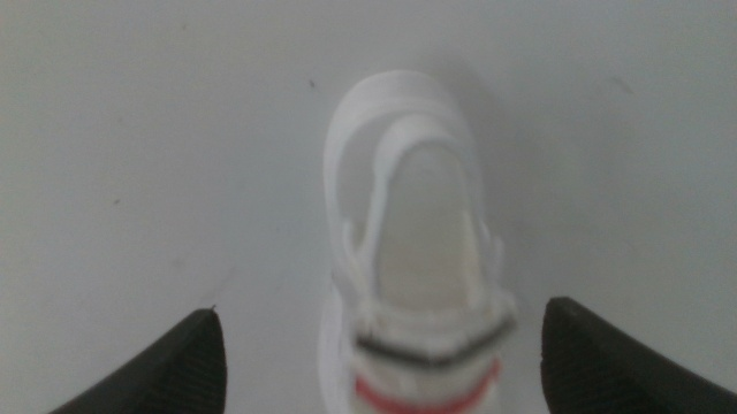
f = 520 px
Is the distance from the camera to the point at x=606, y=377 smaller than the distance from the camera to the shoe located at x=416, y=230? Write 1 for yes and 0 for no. 1
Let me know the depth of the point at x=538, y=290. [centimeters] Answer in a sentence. The point at x=538, y=290 is at a depth of 18.6 cm.
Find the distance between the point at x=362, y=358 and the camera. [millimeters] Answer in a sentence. Looking through the camera, the point at x=362, y=358 is about 169 mm away.
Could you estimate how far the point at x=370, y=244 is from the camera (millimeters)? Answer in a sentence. The point at x=370, y=244 appears at a camera distance of 173 mm.
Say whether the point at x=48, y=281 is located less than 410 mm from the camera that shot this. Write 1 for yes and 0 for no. 1
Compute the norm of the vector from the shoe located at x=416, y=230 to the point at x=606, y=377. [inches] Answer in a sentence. The estimated distance from the point at x=606, y=377 to the shoe located at x=416, y=230 is 3.5 in.
